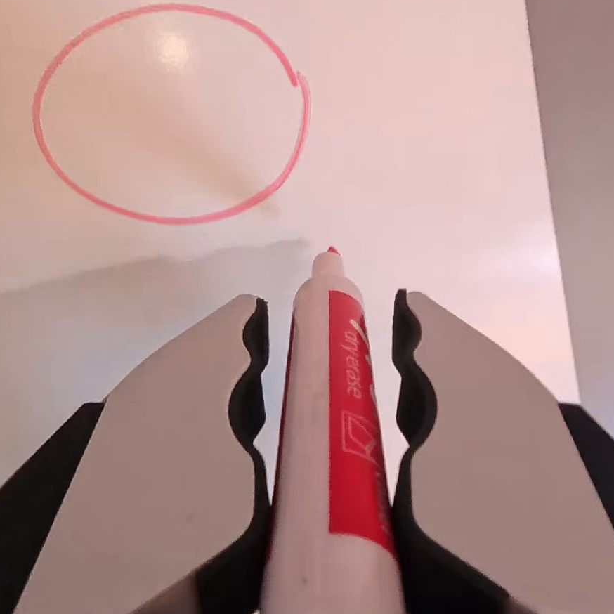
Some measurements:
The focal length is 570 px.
What is the true 3D distance from pixel <212, 208> to the uncapped marker at <333, 452>, in centimeters? Digits only.
10.7
What is the true 3D distance from pixel <547, 577> to pixel <533, 396>, in centimeters? Digits only.
3.5
What is the true 3D distance from pixel <2, 150> to pixel <70, 362>, in centimeters? Digits only.
6.3
